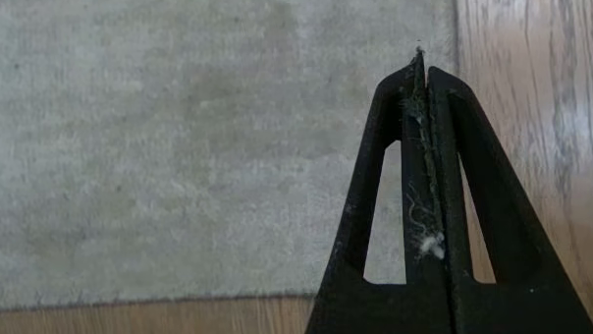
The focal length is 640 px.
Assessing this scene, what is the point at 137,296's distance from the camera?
2.148 feet

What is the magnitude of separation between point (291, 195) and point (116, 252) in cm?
18.3

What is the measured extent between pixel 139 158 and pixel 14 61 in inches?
6.44

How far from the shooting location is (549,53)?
23.69 inches

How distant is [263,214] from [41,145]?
23.5 cm

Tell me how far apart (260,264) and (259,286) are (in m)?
0.021

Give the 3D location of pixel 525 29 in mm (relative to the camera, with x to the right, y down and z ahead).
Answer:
(229, -137, 604)

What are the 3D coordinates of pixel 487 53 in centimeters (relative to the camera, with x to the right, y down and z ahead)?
(19.1, -11.3, 61.0)

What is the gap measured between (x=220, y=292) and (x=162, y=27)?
0.881ft

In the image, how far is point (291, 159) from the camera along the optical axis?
62.7cm

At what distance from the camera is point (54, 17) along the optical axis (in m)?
0.661

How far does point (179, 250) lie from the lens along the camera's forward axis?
2.123ft

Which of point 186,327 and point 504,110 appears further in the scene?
point 186,327

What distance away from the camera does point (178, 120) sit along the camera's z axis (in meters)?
0.646

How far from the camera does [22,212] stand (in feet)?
2.203

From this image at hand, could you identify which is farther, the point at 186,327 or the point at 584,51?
the point at 186,327

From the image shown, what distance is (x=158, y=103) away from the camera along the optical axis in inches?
25.52

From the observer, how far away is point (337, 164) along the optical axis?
2.021 feet

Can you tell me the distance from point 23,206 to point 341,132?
1.074 feet

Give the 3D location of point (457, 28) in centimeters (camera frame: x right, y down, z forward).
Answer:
(16.1, -13.8, 61.3)
